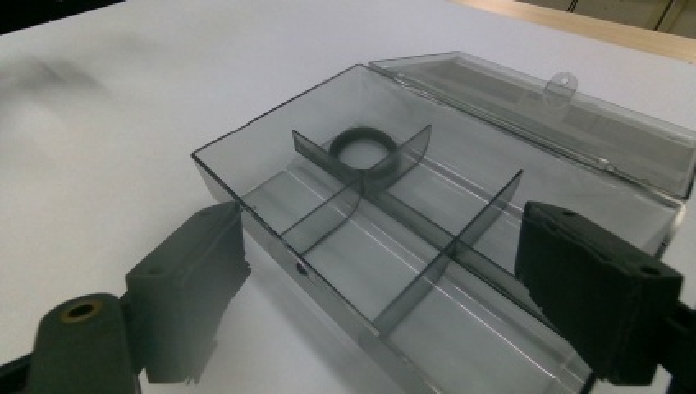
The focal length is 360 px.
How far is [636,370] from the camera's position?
0.067 metres

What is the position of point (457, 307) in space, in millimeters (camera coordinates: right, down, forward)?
(49, 49, 158)

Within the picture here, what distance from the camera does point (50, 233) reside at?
0.210 m

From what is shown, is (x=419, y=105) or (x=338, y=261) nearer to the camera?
(x=338, y=261)

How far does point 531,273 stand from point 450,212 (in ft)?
0.352

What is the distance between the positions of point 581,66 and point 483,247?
0.694 ft

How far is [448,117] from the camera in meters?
0.204

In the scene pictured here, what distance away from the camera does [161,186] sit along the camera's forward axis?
231mm

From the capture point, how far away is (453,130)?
0.675 ft

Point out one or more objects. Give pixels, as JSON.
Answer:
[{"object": "box", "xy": [329, 274]}]

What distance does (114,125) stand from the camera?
0.283 m

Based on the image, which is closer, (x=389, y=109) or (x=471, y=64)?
(x=389, y=109)

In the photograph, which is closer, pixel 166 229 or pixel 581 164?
pixel 581 164

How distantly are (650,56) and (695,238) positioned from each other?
195 mm

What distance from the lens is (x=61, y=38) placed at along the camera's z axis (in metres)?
0.412

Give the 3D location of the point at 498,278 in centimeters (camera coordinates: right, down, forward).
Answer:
(6.4, 3.5, 15.2)

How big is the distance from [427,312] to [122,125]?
27.0 cm

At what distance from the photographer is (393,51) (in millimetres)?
331
